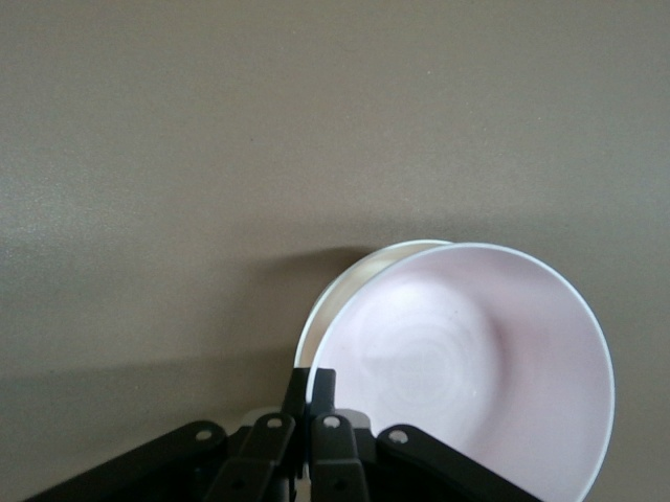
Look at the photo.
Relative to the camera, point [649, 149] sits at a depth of 25.8 centimeters.
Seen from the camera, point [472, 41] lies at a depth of 22.6 centimeters.
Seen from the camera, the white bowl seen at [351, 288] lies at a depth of 17.9 centimeters.
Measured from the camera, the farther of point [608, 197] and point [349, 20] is point [608, 197].
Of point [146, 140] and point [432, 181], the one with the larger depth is point [432, 181].
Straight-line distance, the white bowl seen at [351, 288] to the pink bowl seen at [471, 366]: 7.7 centimeters.
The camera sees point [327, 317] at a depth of 18.1 centimeters.
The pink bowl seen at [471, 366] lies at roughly 20.2 centimeters from the camera.
